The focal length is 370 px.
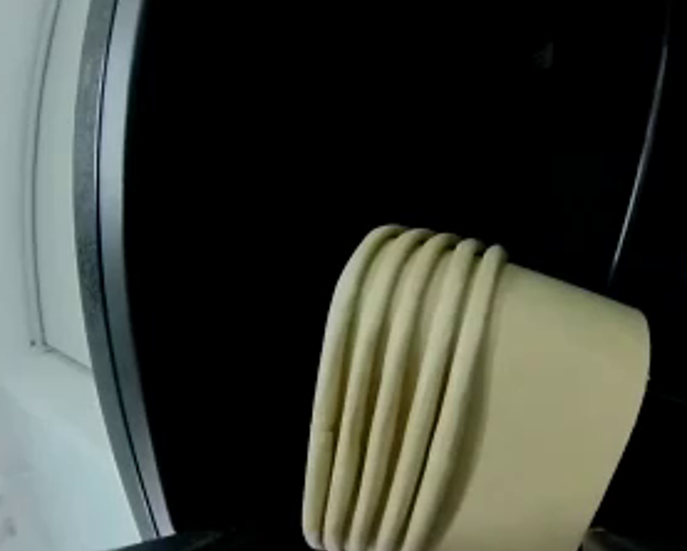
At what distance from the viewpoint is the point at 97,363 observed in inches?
4.90

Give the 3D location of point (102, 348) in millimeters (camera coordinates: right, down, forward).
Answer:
(-84, 22, 121)

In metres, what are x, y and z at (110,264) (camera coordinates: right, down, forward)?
(-0.071, -0.005, 0.109)

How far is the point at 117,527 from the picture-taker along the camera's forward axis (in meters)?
1.023

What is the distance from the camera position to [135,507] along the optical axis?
14.8cm

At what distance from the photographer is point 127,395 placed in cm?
12.1

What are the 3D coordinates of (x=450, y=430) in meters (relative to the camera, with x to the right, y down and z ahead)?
(0.024, 0.035, 0.078)

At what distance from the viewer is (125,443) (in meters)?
0.130

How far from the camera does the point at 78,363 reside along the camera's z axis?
131.2 cm

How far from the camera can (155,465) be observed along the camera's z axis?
0.407ft

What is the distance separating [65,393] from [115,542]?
56.4 cm

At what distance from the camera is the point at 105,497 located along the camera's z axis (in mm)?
1006

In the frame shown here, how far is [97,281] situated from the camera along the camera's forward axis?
11.4 cm
